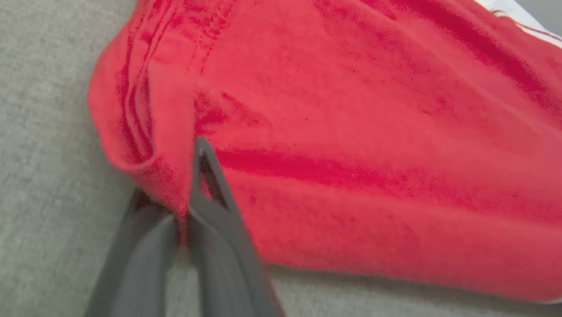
closest to lens, the spot at pixel column 65, row 247 or the spot at pixel column 548, row 138: the spot at pixel column 65, row 247
3D distance between the spot at pixel column 548, row 138 and the spot at pixel column 65, row 247: 0.205 metres
real distance the spot at pixel column 18, row 62 to the spot at pixel column 450, row 32: 0.227 metres
spatial distance the spot at pixel column 63, row 41 to the spot at pixel column 80, row 245: 0.077 metres
depth excess of the spot at pixel column 450, row 32 over the spot at pixel column 80, row 245: 0.146 metres
farther from lens, the spot at pixel column 383, row 72 or the spot at pixel column 18, row 62: the spot at pixel column 383, row 72
estimated depth of the spot at pixel column 63, row 41: 0.131 metres
